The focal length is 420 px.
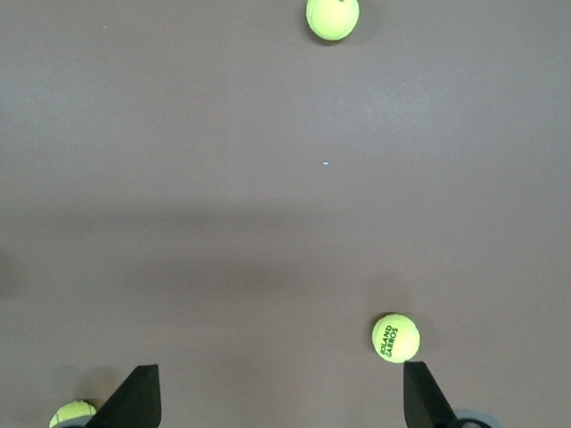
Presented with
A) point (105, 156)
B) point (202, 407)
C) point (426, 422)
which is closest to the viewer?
point (426, 422)

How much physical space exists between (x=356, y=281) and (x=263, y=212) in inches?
6.93

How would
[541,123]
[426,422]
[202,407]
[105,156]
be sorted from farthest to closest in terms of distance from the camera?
1. [202,407]
2. [105,156]
3. [541,123]
4. [426,422]

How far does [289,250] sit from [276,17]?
1.090 feet

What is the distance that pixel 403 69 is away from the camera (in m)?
0.57

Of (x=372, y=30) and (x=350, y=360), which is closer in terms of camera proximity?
(x=372, y=30)

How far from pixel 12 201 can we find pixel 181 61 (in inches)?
13.29

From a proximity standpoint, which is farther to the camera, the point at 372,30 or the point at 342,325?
the point at 342,325

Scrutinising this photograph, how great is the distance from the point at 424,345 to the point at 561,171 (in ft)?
1.09

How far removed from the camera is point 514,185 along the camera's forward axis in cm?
58.6

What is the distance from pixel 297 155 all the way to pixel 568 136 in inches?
15.31

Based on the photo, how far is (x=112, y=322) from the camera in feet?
2.21

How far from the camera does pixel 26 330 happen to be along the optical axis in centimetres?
68.7

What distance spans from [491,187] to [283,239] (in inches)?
12.38

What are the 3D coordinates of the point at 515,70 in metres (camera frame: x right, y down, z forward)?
(0.322, -0.202, 0.561)

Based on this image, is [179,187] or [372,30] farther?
[179,187]

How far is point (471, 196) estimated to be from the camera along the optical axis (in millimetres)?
594

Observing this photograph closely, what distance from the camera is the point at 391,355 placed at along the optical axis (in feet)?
1.90

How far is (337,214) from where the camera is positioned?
61.5 centimetres

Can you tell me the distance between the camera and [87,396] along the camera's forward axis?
0.70m

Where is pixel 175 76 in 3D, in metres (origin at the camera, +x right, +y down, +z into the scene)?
(-0.156, -0.196, 0.602)

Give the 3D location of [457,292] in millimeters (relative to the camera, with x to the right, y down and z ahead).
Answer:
(263, 120, 618)

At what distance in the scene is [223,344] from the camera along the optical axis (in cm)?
66.3
